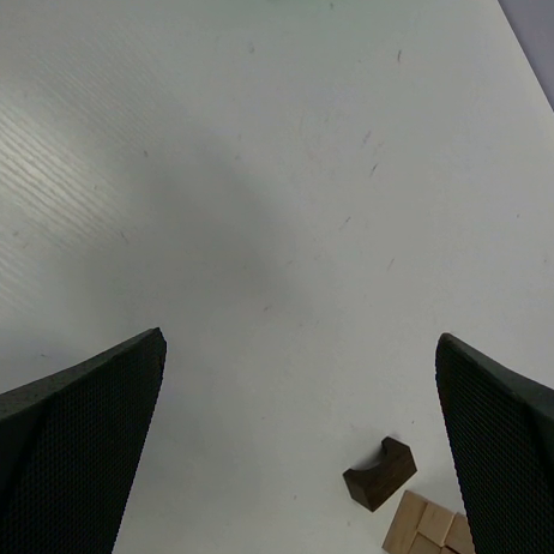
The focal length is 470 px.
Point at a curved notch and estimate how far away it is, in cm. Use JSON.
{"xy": [380, 475], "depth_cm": 40.8}
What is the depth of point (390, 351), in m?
0.445
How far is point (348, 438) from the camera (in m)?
0.422
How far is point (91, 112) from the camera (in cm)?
29.1
